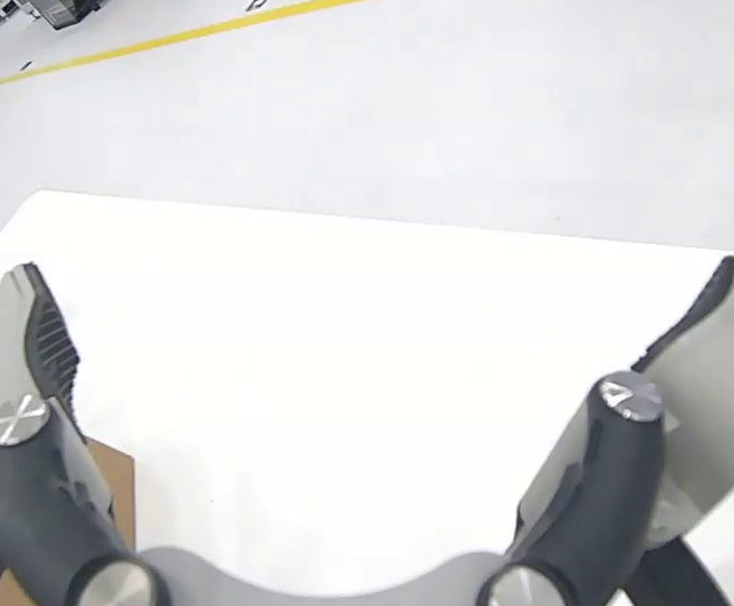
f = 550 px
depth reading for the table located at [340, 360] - 0.36 meters
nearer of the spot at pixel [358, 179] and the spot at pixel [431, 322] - The spot at pixel [431, 322]
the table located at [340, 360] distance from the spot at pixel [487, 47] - 1.38 meters
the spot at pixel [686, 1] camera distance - 1.22 meters
